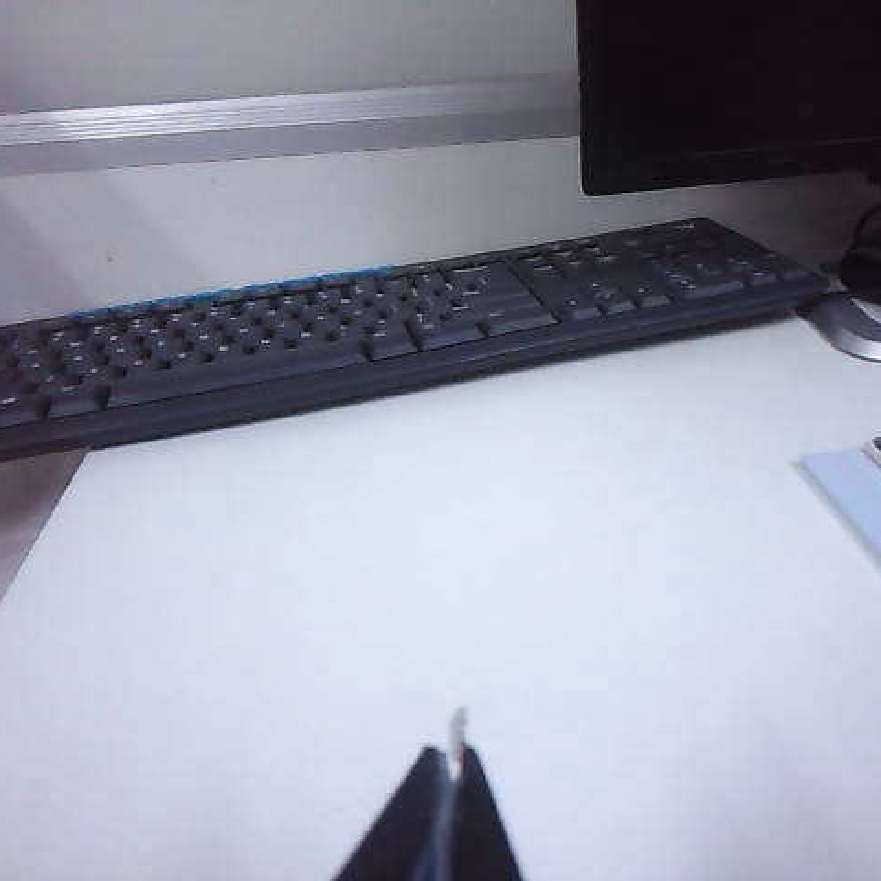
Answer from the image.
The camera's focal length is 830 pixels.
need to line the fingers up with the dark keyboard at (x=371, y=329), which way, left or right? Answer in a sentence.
To center on the dark keyboard at (x=371, y=329), the arm must translate left.

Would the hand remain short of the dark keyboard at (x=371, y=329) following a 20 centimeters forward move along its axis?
Yes

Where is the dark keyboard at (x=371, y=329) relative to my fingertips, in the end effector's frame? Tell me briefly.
Go 7.4 centimeters left, 7.0 centimeters down and 31.8 centimeters forward.

